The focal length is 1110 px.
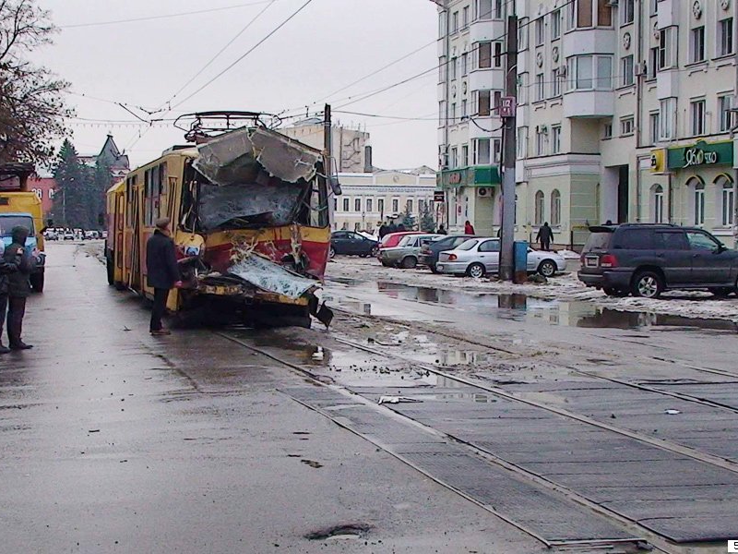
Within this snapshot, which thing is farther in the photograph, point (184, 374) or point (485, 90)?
point (485, 90)

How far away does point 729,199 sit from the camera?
42.0 meters

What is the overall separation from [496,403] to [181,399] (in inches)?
119

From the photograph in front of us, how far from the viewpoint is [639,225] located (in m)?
26.2

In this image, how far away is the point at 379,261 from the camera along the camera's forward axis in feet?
166

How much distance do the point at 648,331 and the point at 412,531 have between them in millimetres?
13301

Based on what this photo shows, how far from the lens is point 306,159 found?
1856 centimetres

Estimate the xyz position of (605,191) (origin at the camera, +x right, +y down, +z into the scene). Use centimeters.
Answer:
(1112, -401, 5261)

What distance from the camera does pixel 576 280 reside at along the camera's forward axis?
114 ft

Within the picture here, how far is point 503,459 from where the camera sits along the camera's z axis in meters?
7.97

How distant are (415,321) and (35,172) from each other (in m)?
24.9

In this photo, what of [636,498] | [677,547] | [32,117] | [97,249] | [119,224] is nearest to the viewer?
[677,547]

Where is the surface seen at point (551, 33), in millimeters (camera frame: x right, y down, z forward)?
(8956, -11953, 54977)

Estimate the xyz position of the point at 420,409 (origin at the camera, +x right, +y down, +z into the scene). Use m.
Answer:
(0.46, 1.20, 10.10)

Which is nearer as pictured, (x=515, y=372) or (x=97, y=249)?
(x=515, y=372)

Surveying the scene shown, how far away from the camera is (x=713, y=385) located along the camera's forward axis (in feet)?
38.9

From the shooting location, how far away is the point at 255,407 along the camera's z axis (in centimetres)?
1023

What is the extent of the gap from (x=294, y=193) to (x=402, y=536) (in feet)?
42.6

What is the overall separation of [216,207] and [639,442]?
10811 millimetres

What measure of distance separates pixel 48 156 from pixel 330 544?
4008cm

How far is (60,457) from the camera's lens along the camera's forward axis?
8017mm

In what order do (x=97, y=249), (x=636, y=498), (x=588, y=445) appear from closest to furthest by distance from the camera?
1. (x=636, y=498)
2. (x=588, y=445)
3. (x=97, y=249)

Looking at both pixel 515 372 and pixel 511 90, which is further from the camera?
pixel 511 90
